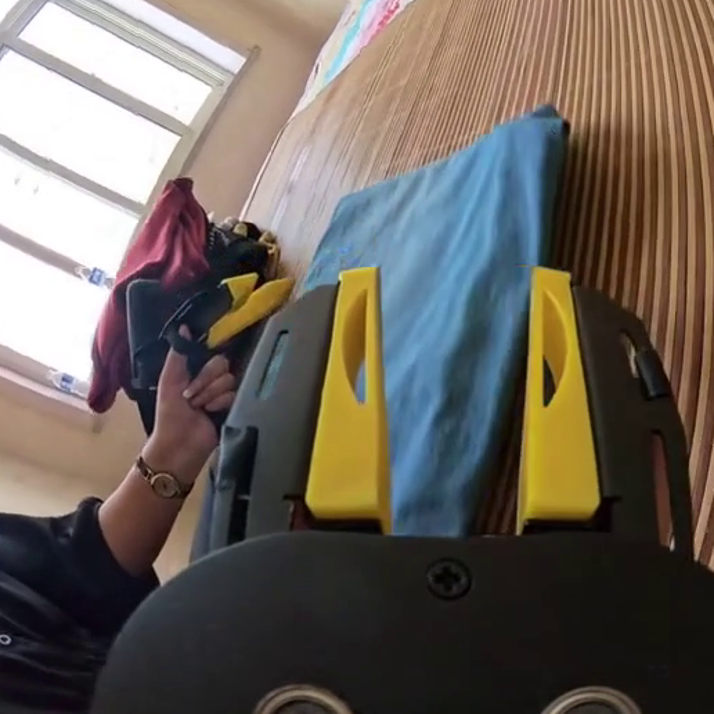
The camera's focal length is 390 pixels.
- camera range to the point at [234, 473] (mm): 75
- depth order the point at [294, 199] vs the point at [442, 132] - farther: point at [294, 199]
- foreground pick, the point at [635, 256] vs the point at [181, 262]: point at [635, 256]
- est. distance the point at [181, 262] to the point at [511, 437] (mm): 514
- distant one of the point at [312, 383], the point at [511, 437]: point at [511, 437]
